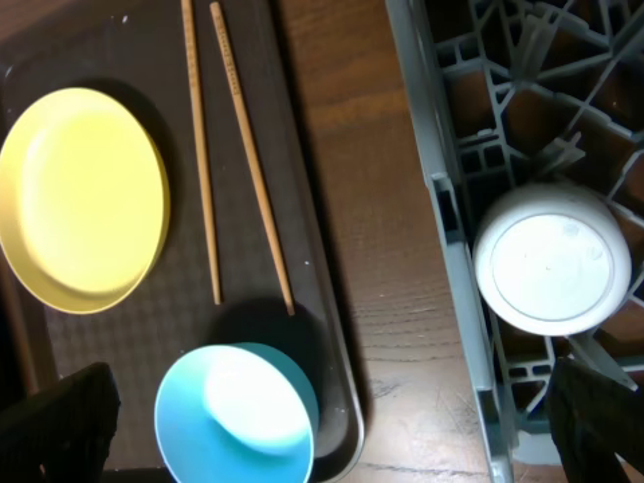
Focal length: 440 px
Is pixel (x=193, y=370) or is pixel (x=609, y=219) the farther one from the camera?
pixel (x=193, y=370)
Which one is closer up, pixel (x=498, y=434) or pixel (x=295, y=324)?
pixel (x=498, y=434)
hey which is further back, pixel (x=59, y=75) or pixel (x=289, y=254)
pixel (x=59, y=75)
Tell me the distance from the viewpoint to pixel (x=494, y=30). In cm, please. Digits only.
25.4
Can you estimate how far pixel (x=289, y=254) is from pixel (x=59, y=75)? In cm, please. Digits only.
26.2
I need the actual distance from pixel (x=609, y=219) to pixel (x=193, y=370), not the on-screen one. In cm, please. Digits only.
28.1
